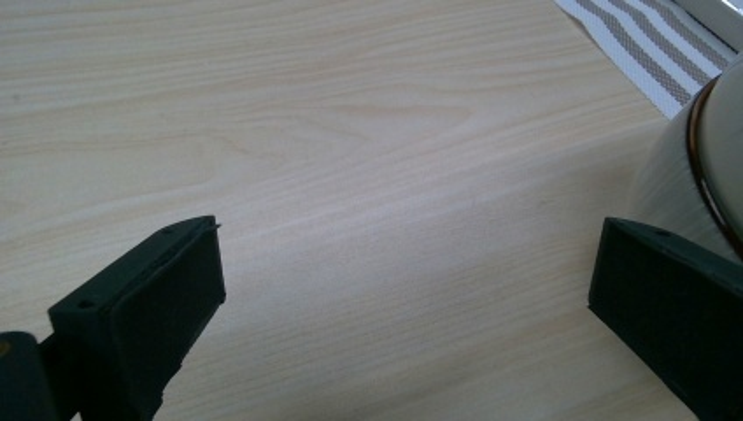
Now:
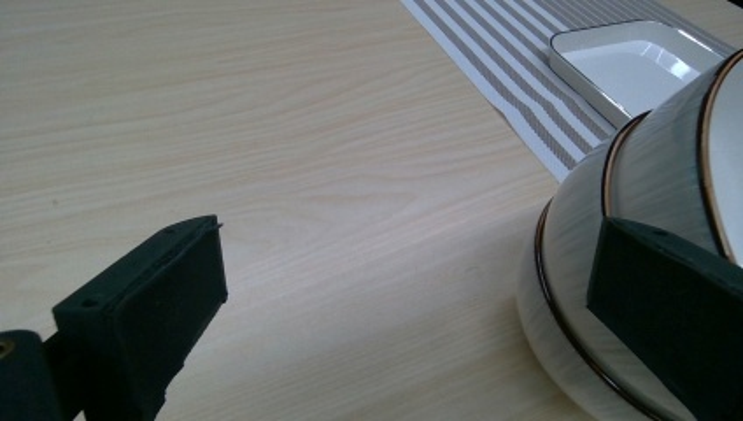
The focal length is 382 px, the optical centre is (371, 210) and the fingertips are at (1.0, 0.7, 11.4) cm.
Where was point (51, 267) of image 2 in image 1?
[6, 173]
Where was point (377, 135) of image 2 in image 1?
[422, 40]
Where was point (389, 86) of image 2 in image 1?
out of view
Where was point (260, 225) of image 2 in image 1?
[272, 136]
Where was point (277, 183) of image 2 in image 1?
[296, 88]
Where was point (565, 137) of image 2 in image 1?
[661, 53]
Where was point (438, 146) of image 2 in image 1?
[500, 56]
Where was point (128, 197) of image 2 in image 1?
[109, 96]
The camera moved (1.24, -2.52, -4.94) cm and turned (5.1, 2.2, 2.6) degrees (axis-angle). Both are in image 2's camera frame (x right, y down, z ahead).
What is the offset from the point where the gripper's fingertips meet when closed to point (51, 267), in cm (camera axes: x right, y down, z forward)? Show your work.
In image 1: (6, 173)
Lens distortion: small
Corrected for the turn = (6, 173) rotated by (-5.1, -2.2, -2.6) degrees = (-23, 224)
Disparity in x = -23 - 51 = -74 px
Pixels from centre = -23 - 371 = -394 px
Depth = (focal length × move right - pixels from centre × move ahead) / disparity = (382 × 1.24 - (-394) × (-4.94)) / (-74) = (473.68 - 1946.36) / (-74) = -1472.68 / (-74) = 19.9 cm
Right of the camera ≈ -16.9 cm
Down from the camera ≈ 3.0 cm
Offset = (right, down, depth) - fingertips = (-16.9, 3.0, 19.9) - (1.0, 0.7, 11.4) = (-17.9, 2.3, 8.5) cm
Between the fingers? no
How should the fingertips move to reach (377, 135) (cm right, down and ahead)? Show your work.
In image 1: (422, 40)
Lens distortion: small
Corrected for the turn = (422, 40) rotated by (-5.1, -2.2, -2.6) degrees = (399, 78)
Disparity in y = 78 - 135 = -57 px
Pixels from centre = 78 - 210 = -132 px
Depth = (focal length × move down - pixels from centre × move ahead) / disparity = (382 × (-2.52) - (-132) × (-4.94)) / (-57) = (-962.64 - 652.08) / (-57) = -1614.72 / (-57) = 28.3 cm
Right of the camera = (x - centre x) × depth / focal length = (377 - 371) × 28.3 / 382 = 0.4 cm
Down from the camera = (y - centre y) × depth / focal length = (135 - 210) × 28.3 / 382 = -5.6 cm
Offset = (right, down, depth) - fingertips = (0.4, -5.6, 28.3) - (1.0, 0.7, 11.4) = (-0.6, -6.3, 16.9) cm
Between the fingers? no
